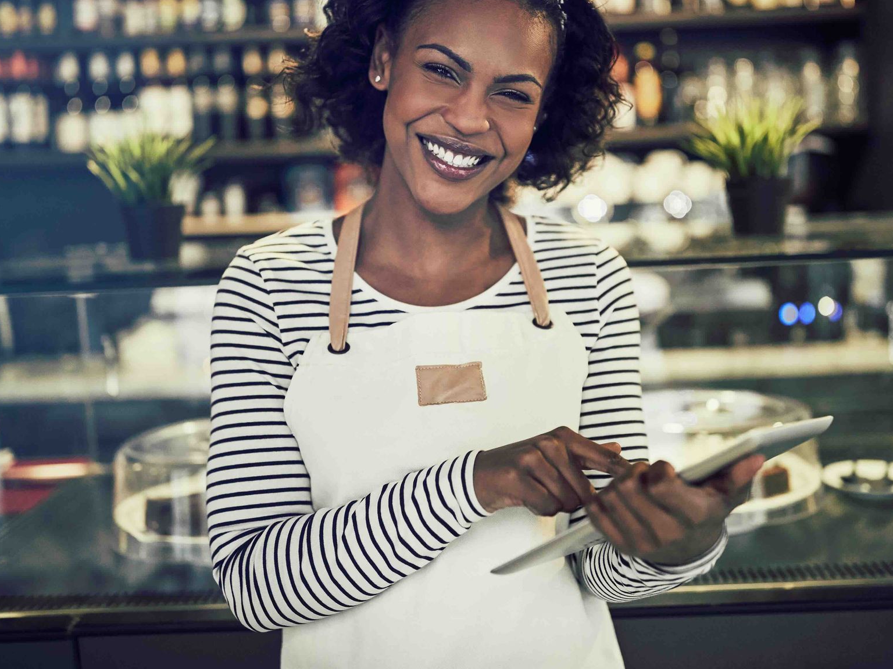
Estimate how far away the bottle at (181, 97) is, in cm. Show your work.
Edges: (178, 48), (180, 136)
Actual span ~ 31.5 cm
Span in pixels = sqrt((180 - 178)**2 + (136 - 48)**2) = 88 px
Focal length ~ 970 px
Depth = focal length * actual span / span in pixels = 970 * 31.5 / 88 = 347.2 cm
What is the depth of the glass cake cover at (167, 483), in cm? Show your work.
Edges: (169, 424), (169, 563)
Actual span ~ 19.3 cm
Span in pixels = 563 - 424 = 139 px
Depth = focal length * actual span / span in pixels = 970 * 19.3 / 139 = 134.7 cm
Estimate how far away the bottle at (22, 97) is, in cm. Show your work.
Edges: (20, 51), (20, 143)
Actual span ~ 32.8 cm
Span in pixels = 143 - 51 = 92 px
Depth = focal length * actual span / span in pixels = 970 * 32.8 / 92 = 345.8 cm
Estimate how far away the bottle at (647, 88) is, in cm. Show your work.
Edges: (648, 41), (648, 125)
Actual span ~ 29.6 cm
Span in pixels = 125 - 41 = 84 px
Depth = focal length * actual span / span in pixels = 970 * 29.6 / 84 = 341.8 cm
